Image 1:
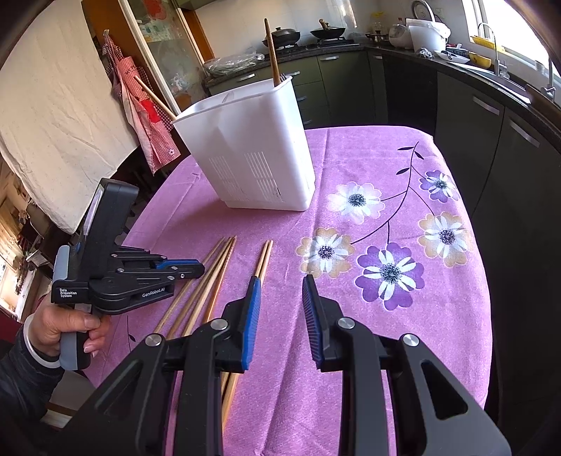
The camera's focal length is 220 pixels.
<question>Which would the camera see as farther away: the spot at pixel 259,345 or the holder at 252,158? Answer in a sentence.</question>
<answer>That would be the holder at 252,158.</answer>
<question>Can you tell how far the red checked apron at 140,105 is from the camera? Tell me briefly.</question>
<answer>87.5cm from the camera.</answer>
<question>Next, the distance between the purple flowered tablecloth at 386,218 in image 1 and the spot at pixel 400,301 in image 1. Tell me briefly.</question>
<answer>Looks like 10.3cm.</answer>
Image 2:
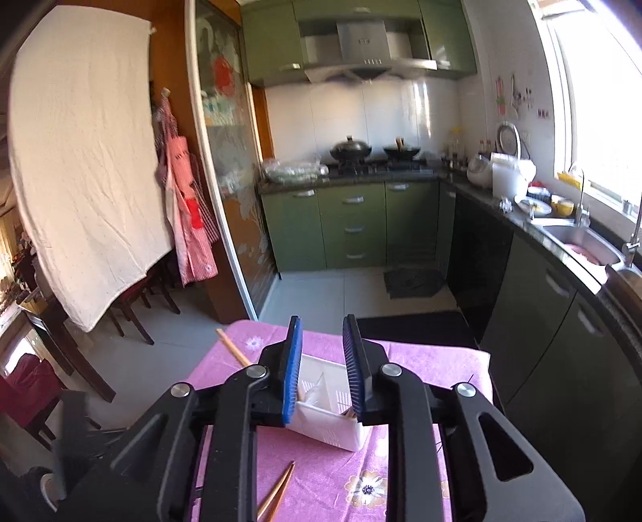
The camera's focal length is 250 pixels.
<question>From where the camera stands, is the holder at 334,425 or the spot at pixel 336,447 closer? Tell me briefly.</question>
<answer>Looks like the holder at 334,425.</answer>
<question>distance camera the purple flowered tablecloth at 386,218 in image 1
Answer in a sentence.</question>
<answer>It's roughly 23.1cm from the lens.</answer>
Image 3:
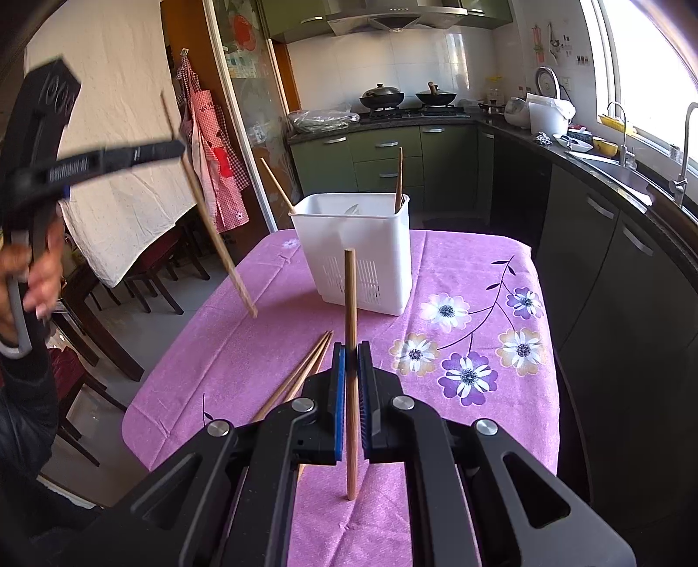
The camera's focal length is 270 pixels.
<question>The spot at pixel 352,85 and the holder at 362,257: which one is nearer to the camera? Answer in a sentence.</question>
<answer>Pretty sure it's the holder at 362,257.</answer>
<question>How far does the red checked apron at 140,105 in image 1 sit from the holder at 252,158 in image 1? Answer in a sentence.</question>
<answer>I get 117.1cm.</answer>
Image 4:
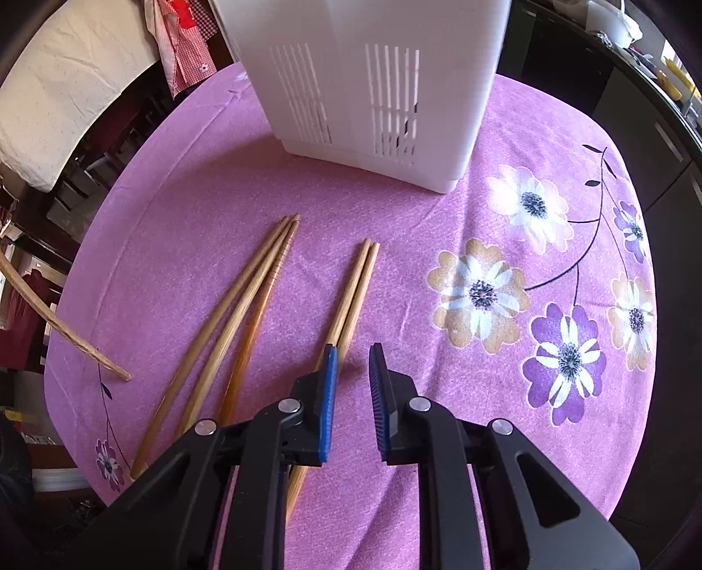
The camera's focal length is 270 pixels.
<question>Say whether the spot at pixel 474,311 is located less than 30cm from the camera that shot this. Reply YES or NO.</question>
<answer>YES</answer>
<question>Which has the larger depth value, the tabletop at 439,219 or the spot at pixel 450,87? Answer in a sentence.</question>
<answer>The tabletop at 439,219 is deeper.</answer>
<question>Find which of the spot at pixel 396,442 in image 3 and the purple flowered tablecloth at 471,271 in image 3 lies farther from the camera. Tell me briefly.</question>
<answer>Probably the purple flowered tablecloth at 471,271 in image 3.</answer>
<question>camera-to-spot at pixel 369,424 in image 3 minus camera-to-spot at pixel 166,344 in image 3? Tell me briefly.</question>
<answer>Something like -138.8cm.</answer>
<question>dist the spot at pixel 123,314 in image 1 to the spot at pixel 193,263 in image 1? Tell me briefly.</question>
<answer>About 16.5cm, straight-line.</answer>
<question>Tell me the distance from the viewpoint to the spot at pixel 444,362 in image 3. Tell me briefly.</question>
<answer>Close to 30.3cm.</answer>
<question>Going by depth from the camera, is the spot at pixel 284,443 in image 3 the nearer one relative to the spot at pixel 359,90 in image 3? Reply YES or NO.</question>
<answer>YES</answer>
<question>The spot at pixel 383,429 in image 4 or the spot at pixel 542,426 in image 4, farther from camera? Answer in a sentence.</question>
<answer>The spot at pixel 542,426 in image 4, it's more distant.</answer>
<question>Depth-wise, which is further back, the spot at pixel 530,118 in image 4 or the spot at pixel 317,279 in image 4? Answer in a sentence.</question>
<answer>The spot at pixel 530,118 in image 4 sits farther back.</answer>
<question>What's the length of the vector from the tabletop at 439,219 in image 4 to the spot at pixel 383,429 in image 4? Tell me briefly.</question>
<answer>Roughly 12.6cm.</answer>
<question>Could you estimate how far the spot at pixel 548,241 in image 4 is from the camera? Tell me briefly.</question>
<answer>About 14.1cm from the camera.</answer>
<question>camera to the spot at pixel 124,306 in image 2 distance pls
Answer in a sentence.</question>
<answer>It's about 133.3cm away.</answer>
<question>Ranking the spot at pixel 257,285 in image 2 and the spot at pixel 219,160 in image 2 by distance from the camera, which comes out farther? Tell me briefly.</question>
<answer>the spot at pixel 257,285 in image 2</answer>
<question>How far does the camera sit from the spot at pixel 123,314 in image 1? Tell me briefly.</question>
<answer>25.4cm, roughly.</answer>
